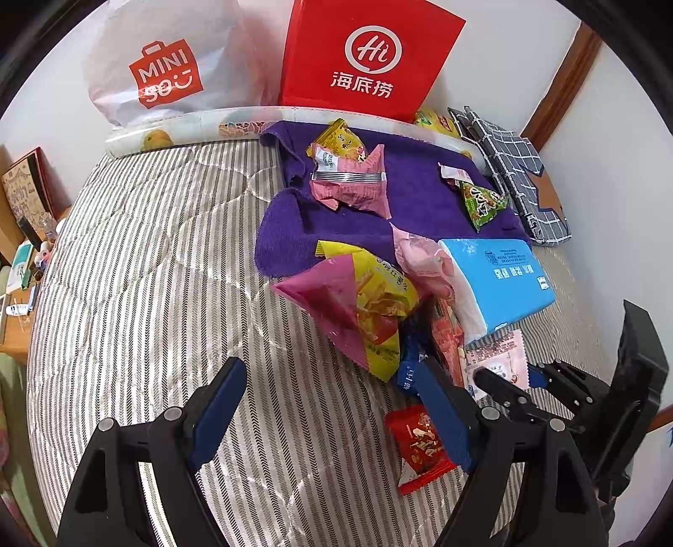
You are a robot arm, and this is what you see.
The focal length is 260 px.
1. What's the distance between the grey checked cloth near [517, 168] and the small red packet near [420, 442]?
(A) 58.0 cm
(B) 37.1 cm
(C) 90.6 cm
A
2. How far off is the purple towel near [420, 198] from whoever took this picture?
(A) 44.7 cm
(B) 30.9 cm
B
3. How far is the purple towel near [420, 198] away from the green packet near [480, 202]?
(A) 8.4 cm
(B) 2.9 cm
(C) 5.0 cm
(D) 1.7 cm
A
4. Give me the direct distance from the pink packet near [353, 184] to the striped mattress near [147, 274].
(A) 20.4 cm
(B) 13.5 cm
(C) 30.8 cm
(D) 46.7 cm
A
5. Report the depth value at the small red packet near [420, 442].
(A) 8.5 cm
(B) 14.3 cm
B
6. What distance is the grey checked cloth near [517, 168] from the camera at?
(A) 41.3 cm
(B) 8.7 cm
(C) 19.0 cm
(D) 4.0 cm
A
